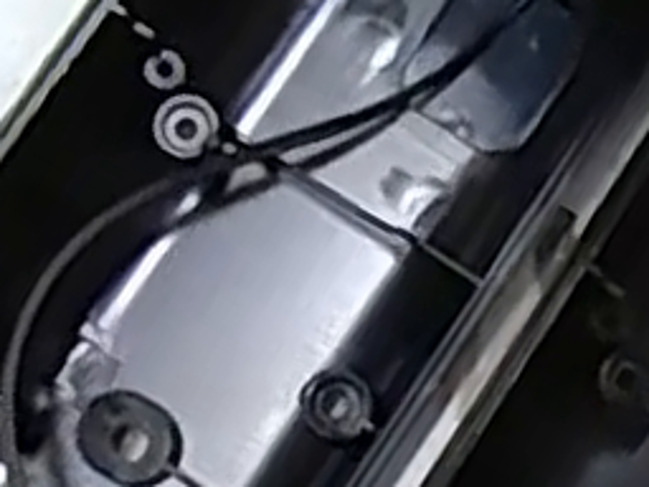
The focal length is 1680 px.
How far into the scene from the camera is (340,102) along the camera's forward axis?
252 mm

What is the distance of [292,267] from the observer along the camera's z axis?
0.26 meters

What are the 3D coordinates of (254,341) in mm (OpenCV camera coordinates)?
(-11, 15, 254)

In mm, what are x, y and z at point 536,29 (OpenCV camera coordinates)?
(33, -33, 257)

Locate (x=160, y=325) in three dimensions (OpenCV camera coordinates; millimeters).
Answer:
(-25, 13, 257)

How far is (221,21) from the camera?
30.9 cm

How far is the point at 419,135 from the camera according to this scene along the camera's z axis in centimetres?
25.6

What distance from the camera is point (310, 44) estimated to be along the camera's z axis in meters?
0.25

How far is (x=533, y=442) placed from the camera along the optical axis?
9.66 inches

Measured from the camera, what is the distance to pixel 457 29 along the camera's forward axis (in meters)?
0.26

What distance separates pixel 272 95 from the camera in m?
0.25

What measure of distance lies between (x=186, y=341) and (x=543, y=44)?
7.1 cm

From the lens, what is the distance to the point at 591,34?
10.10 inches
